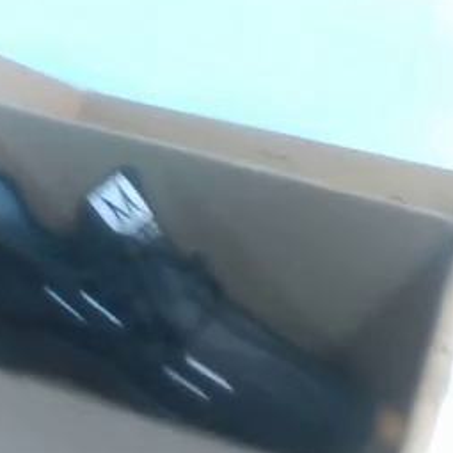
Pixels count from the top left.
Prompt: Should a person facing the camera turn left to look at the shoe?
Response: No

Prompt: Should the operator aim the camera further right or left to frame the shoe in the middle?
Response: Left

